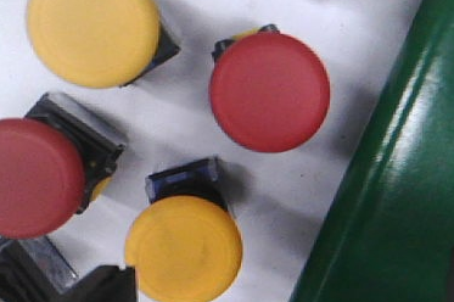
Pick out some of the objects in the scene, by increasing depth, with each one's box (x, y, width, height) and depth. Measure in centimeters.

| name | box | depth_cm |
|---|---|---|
| red round push button | [209, 32, 121, 120] | 18.6 |
| black plastic part | [211, 24, 69, 38] | 21.7 |
| black plastic part | [26, 94, 99, 119] | 22.2 |
| black plastic part | [123, 24, 57, 62] | 22.5 |
| black plastic part | [146, 157, 82, 54] | 24.0 |

